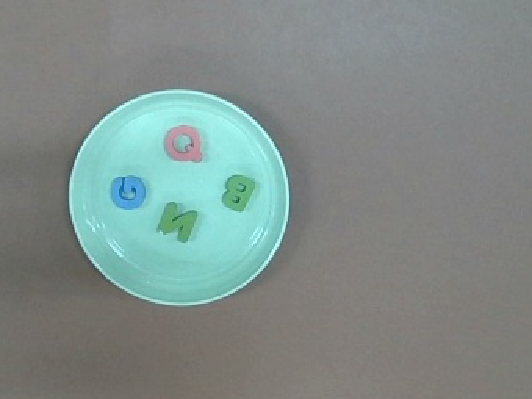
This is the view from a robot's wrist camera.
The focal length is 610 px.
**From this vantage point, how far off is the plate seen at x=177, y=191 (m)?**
0.57

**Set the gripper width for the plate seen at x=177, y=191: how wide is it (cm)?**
20

